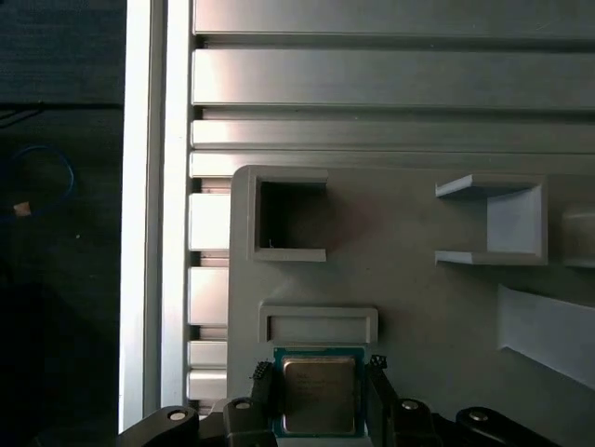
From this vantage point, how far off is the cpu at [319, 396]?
149 mm
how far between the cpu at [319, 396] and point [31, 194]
1219 mm
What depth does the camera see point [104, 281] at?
1049 mm
